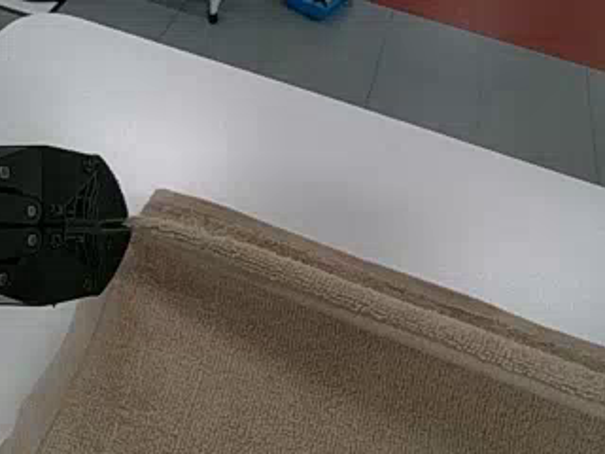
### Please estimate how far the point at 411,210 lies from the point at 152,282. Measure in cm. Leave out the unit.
17.2

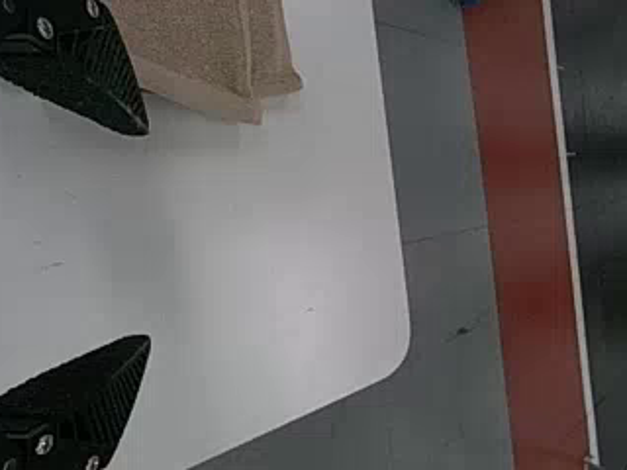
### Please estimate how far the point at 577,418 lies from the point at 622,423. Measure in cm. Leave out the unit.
73.5

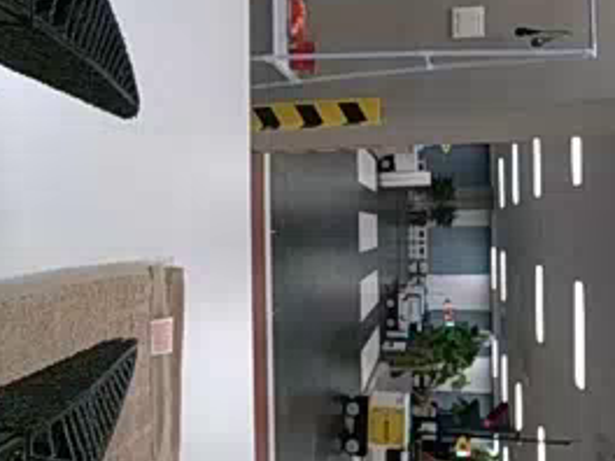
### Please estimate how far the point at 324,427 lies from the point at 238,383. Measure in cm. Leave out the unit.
437.5

